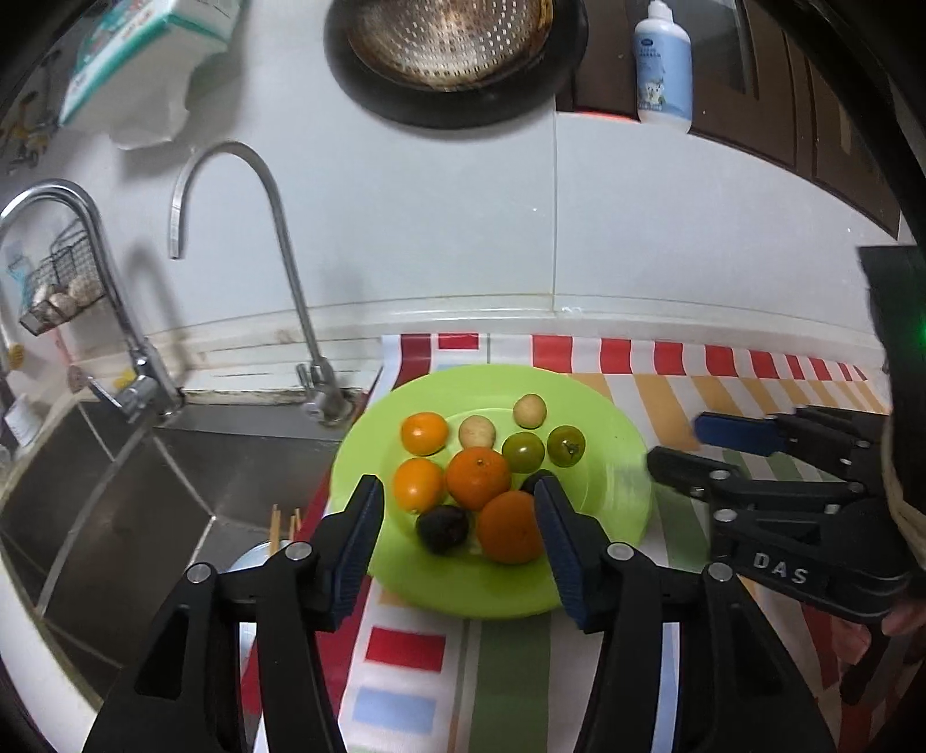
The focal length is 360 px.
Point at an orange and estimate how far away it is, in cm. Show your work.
Position in the image: (477, 471)
Edges: (450, 494), (503, 457)
Size in the image = sqrt((503 - 450)^2 + (494 - 457)^2) = 65 px
Physical size ≈ 3.9 cm
Depth = focal length * physical size / size in the image = 360 * 3.9 / 65 = 21.6 cm
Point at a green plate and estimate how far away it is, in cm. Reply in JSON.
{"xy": [609, 485], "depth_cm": 21.6}
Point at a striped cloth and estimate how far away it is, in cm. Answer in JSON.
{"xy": [426, 680], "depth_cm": 13.6}
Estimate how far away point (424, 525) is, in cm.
18.5
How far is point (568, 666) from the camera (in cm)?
13.6
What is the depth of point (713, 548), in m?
0.086
